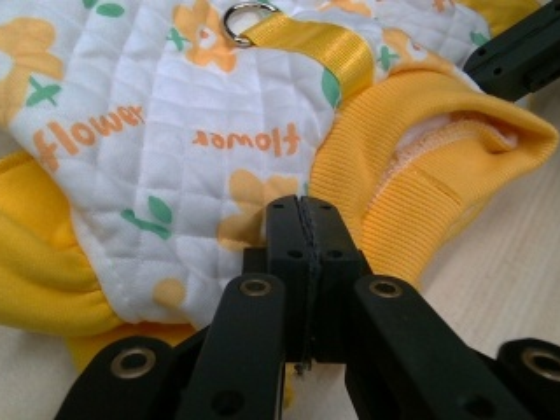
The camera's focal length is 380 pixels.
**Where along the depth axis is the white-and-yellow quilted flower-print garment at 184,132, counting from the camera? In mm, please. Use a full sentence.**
Looking through the camera, the white-and-yellow quilted flower-print garment at 184,132 is about 94 mm away.

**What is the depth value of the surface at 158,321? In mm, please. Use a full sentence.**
In this image, the depth of the surface at 158,321 is roughly 85 mm.

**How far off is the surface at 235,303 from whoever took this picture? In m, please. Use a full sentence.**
From where the picture was taken, the surface at 235,303 is about 0.066 m away.

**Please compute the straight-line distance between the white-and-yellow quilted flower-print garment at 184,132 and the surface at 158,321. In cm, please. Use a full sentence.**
The distance of the white-and-yellow quilted flower-print garment at 184,132 from the surface at 158,321 is about 4.6 cm.

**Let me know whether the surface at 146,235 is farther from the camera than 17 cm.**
No.

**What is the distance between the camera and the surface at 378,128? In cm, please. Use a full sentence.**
In this image, the depth of the surface at 378,128 is roughly 10.4 cm.

